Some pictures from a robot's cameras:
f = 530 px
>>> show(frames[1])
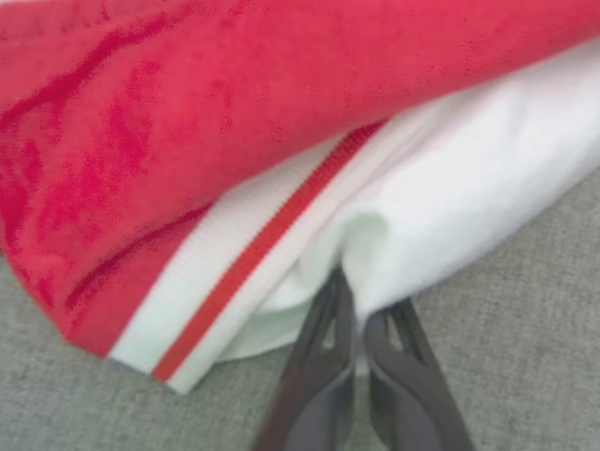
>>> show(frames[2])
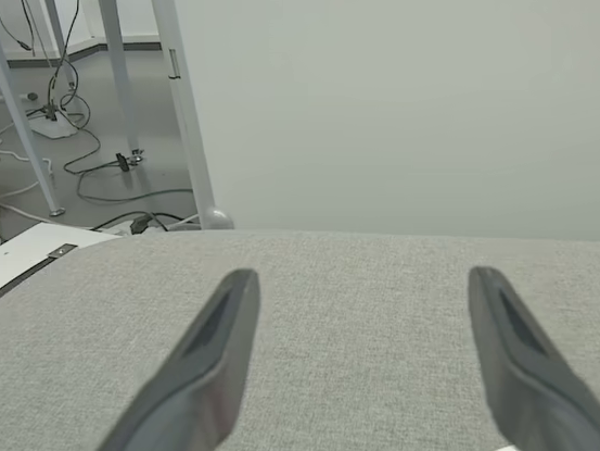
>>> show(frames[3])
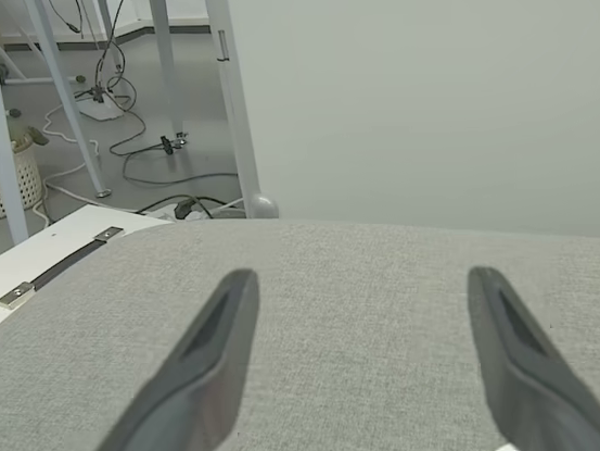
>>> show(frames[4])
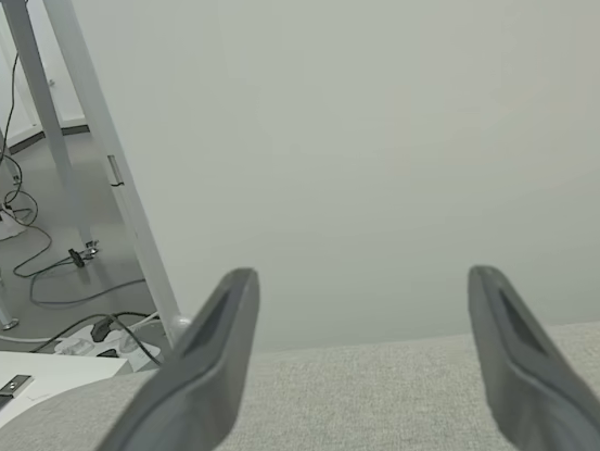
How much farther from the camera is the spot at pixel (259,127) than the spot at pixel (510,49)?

7.5 cm.

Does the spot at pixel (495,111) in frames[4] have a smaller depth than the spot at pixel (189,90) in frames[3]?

Yes.

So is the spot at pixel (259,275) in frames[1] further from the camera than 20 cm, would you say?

No.

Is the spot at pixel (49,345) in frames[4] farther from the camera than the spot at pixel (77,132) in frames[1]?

Yes.

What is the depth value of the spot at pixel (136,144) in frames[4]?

56.5 cm.

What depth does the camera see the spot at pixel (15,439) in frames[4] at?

36.5 cm.

